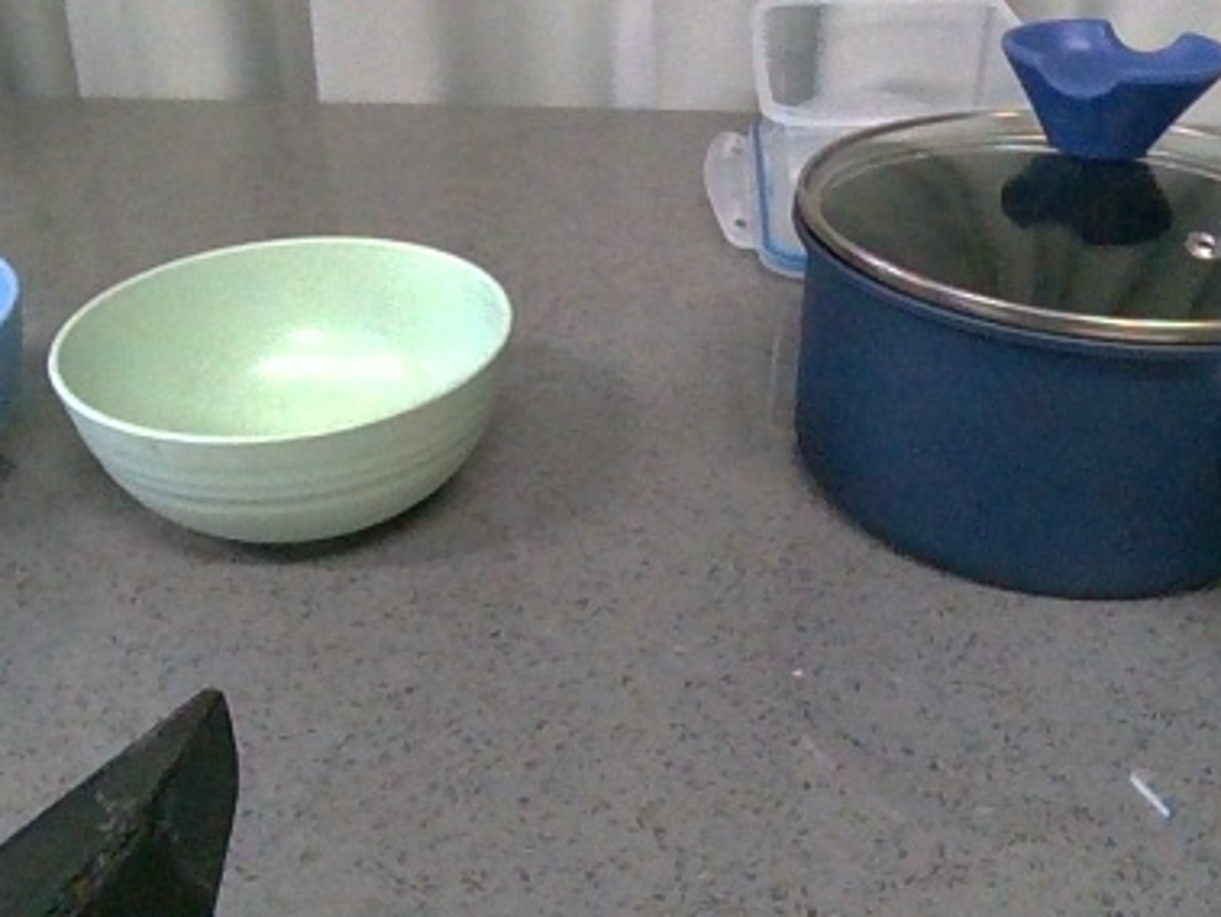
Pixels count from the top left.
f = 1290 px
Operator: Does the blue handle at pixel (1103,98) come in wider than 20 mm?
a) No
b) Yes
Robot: b)
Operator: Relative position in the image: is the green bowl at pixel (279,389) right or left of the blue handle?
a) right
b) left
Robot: b)
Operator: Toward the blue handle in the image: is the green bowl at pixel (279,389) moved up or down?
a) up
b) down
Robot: a)
